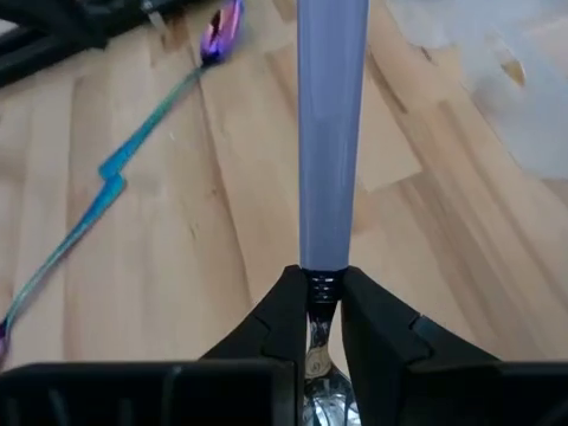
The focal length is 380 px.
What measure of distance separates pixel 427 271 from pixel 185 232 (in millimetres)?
168

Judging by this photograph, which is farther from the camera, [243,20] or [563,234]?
[243,20]

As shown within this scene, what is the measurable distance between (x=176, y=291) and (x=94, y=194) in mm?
128

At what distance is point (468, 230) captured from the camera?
0.23 metres

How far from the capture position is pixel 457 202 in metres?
0.24

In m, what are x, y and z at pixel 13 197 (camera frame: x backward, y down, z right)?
(-0.351, -0.014, -0.245)

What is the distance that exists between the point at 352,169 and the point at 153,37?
39.9cm

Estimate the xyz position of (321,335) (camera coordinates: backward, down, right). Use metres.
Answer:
(-0.105, 0.034, 0.010)

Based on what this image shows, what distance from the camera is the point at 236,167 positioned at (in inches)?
11.72

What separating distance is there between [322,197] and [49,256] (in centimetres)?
29.2

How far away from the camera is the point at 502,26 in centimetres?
29.2

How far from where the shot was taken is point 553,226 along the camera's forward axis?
0.21 m

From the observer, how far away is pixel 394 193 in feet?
0.83

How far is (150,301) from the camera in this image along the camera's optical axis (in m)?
0.26

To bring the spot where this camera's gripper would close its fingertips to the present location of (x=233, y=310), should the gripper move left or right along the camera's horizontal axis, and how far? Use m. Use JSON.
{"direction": "left", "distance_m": 0.044}

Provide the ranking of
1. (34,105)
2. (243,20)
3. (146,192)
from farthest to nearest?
(34,105), (243,20), (146,192)

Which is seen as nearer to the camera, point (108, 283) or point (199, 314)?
point (199, 314)

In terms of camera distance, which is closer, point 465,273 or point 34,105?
point 465,273

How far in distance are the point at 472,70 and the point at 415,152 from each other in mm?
83

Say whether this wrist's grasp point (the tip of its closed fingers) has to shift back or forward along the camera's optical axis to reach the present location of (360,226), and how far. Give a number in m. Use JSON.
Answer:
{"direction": "forward", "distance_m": 0.139}

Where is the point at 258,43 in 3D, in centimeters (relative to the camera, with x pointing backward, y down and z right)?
(-36.2, -15.9, -2.4)

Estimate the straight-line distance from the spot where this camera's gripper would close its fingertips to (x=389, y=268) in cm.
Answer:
13.2

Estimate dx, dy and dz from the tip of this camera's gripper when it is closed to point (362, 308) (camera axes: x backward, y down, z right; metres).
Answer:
(0.027, 0.001, 0.004)

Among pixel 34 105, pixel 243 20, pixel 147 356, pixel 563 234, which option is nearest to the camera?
pixel 563 234

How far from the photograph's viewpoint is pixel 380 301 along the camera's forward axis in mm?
82

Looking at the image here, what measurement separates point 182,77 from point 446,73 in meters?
0.23

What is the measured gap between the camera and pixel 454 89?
27.8 centimetres
